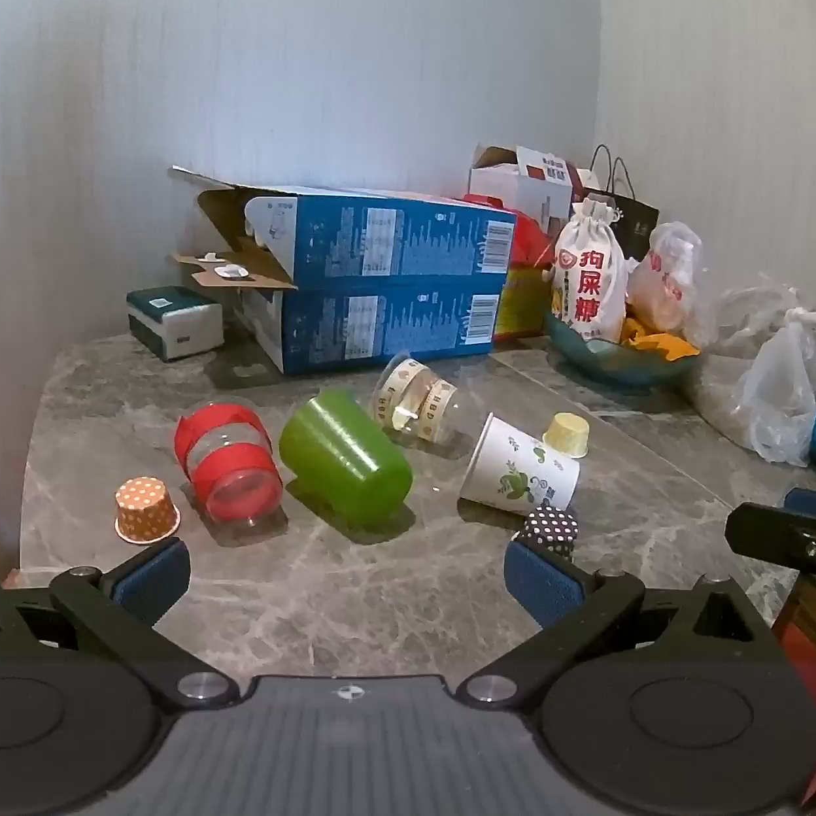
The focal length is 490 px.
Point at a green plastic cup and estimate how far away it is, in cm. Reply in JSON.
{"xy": [337, 451], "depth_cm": 32.9}
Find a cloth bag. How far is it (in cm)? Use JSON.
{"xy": [591, 274], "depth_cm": 54.8}
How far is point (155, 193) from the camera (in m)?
0.602
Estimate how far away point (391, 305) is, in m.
0.566
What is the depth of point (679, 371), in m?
0.535
